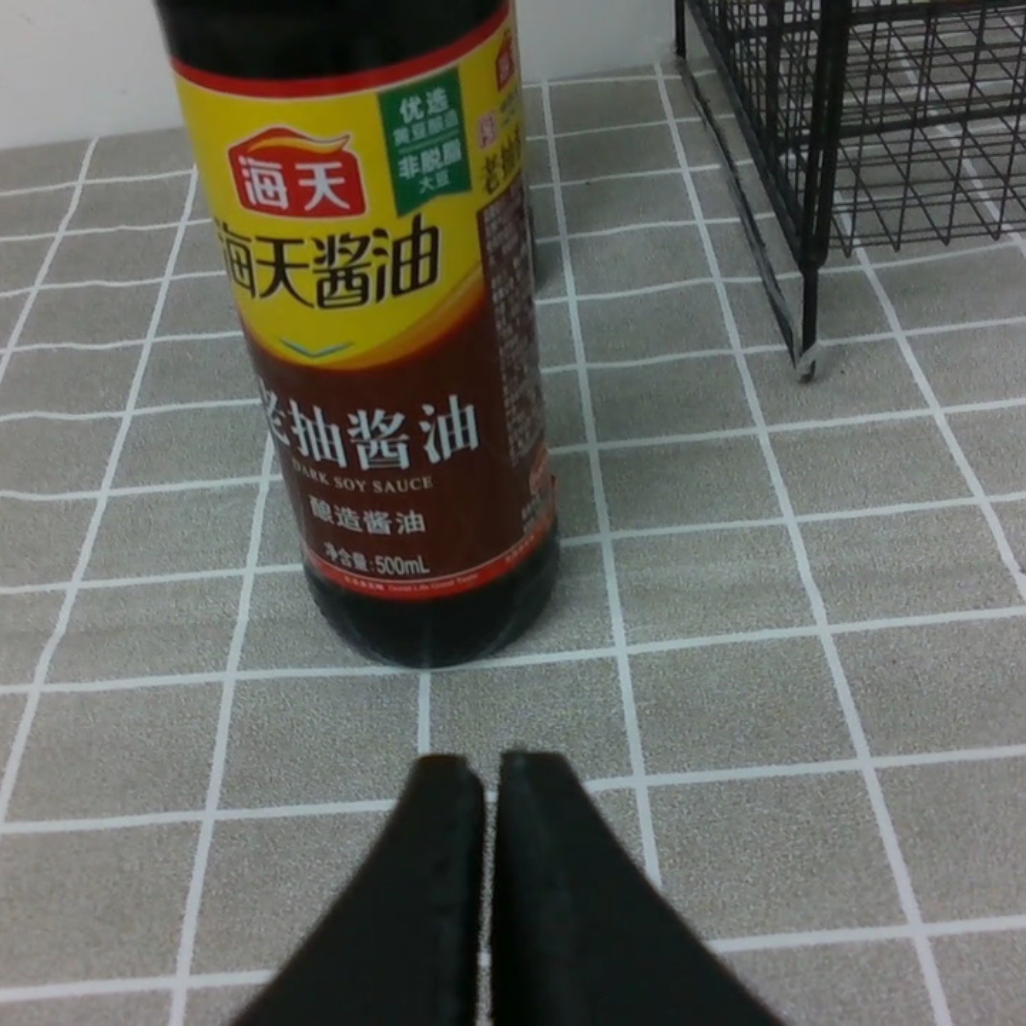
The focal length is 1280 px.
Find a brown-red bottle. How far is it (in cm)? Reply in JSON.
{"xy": [396, 356], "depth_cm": 24.6}
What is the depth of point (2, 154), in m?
0.56
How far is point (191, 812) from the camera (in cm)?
28.5
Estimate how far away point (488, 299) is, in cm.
24.6
